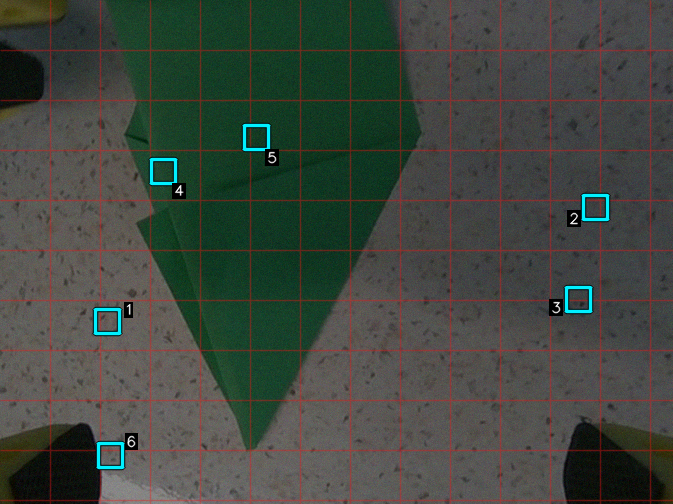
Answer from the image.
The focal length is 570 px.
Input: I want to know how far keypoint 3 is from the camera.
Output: 7.9 inches
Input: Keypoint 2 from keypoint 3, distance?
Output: 1.3 inches
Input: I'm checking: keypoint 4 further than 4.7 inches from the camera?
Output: yes
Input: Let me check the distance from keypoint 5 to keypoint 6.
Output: 5.4 inches
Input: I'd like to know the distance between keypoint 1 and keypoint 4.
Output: 2.7 inches
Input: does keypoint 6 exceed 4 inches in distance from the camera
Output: yes
